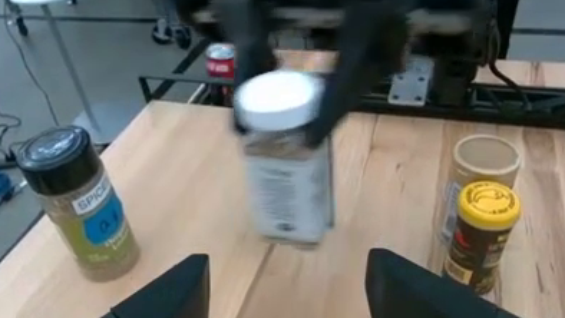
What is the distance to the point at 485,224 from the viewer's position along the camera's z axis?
390 mm

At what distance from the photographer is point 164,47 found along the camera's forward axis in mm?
2768

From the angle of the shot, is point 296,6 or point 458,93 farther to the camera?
point 458,93

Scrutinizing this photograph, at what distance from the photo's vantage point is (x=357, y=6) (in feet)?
0.820

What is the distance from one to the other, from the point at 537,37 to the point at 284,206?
2576 mm

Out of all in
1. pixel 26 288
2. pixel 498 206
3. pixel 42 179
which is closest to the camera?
pixel 42 179

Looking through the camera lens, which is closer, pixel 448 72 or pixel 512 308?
pixel 512 308

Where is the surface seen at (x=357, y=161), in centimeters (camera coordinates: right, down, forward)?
(9.8, 0.4, 62.4)

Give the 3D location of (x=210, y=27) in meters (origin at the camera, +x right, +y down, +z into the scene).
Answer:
(-0.051, -0.091, 0.328)

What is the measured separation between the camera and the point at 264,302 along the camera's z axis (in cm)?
46.2

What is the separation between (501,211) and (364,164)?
0.788ft

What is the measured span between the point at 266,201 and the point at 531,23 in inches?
106.50

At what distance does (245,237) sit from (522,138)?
1.500 feet

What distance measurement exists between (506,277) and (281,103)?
34.7cm

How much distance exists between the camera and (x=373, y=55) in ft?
0.859

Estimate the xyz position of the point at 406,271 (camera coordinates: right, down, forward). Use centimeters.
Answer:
(2.4, 2.2, 9.2)

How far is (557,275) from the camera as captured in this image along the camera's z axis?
46.4 centimetres

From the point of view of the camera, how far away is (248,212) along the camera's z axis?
358 mm

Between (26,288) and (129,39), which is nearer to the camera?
(26,288)

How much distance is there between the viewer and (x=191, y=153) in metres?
0.423

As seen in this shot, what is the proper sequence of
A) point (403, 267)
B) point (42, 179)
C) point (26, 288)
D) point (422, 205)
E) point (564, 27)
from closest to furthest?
point (403, 267) < point (42, 179) < point (26, 288) < point (422, 205) < point (564, 27)

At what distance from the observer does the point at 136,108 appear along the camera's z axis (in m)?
2.265

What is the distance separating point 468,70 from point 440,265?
0.299 meters
